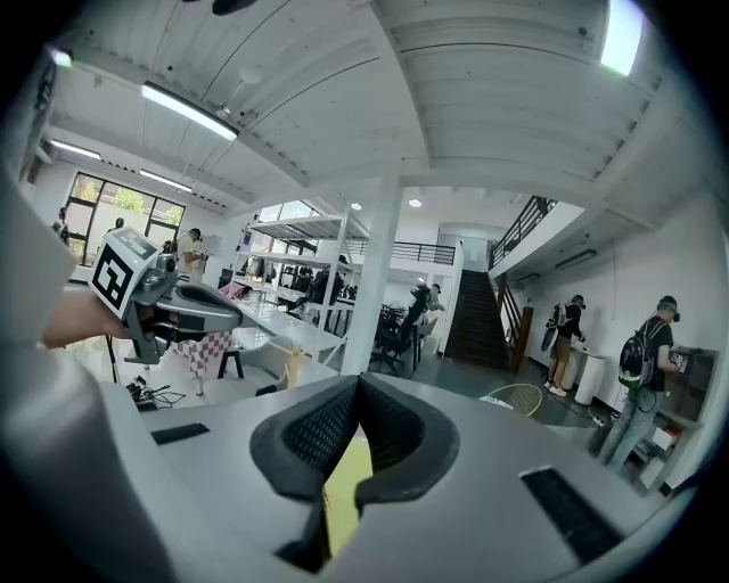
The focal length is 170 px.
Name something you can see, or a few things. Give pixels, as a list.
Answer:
- yellow table (341, 497)

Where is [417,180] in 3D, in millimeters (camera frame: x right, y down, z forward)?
(667, -1290, 1804)

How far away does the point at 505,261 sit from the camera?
392.2 cm

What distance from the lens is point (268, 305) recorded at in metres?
2.745

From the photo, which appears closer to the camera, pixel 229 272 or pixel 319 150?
pixel 319 150

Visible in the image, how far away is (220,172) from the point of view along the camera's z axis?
92.41 inches

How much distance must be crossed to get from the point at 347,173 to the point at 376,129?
0.829 metres

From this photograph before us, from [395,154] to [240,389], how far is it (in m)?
2.715

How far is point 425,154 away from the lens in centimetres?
144.1

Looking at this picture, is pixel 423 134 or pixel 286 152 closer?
pixel 423 134

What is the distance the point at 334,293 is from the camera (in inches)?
61.34

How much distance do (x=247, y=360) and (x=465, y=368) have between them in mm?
3085

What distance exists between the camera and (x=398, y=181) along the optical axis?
179.7 centimetres

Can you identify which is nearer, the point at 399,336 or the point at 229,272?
the point at 399,336

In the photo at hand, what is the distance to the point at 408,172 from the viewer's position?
1.749 m

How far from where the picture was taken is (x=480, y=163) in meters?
1.385

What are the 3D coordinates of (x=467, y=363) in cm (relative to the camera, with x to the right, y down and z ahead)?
(195.8, 139.9, 273.4)

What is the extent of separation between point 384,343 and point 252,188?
3.924 m
